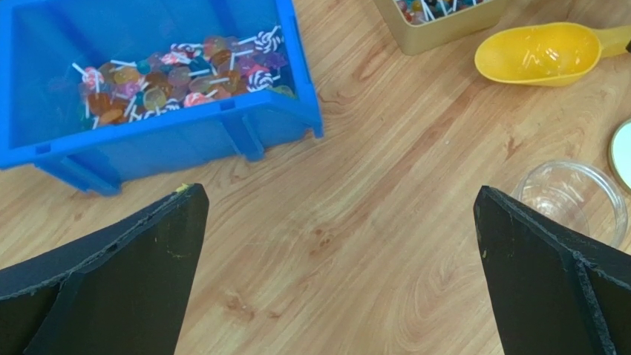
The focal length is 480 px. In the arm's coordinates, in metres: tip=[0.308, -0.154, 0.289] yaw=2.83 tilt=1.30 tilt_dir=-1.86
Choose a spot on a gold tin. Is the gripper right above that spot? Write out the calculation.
Gold tin: pixel (430, 35)
Going straight down, the gripper lands at: (362, 299)
Error right in the picture ≈ 0.067 m
Error up in the picture ≈ 0.241 m
Picture right, in the arm's axes = (cos(yaw), sin(yaw)) = (cos(2.83), sin(2.83)) = (-0.952, 0.307)
Picture up, in the arm's axes = (-sin(yaw), cos(yaw)) = (-0.307, -0.952)
Move = error right · picture right + error up · picture up = 0.067 · (-0.952, 0.307) + 0.241 · (-0.307, -0.952) = (-0.138, -0.209) m
New position = tip + move = (0.308, -0.154) + (-0.138, -0.209) = (0.170, -0.363) m
Distance to move = √((-0.138)² + (-0.209)²) = 0.250 m
Lined up (within 0.02 m)? 0.250 ≥ 0.02, so no
